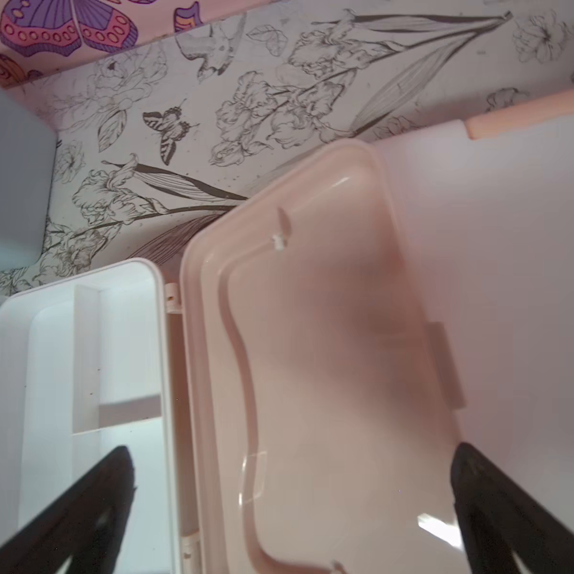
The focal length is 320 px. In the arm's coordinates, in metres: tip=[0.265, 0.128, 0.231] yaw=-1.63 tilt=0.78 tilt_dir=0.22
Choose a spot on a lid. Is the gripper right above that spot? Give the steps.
Lid: pixel (469, 281)
Going straight down, the gripper lands at: (333, 428)
Offset right in the image ≈ 0.071 m
Offset up in the image ≈ 0.067 m
Image right, in the arm's axes = (cos(yaw), sin(yaw)) = (cos(-1.63), sin(-1.63)) = (-0.059, -0.998)
Image up, in the arm's axes = (-sin(yaw), cos(yaw)) = (0.998, -0.059)
Move = offset right * image right + offset up * image up = 0.071 * (-0.059, -0.998) + 0.067 * (0.998, -0.059) = (0.063, -0.075) m
Goal = tip + move = (0.265, 0.128) + (0.063, -0.075) = (0.328, 0.053) m
Distance to move = sqrt(0.063^2 + (-0.075)^2) = 0.098 m
Lined up (within 0.02 m)? 0.098 >= 0.02, so no
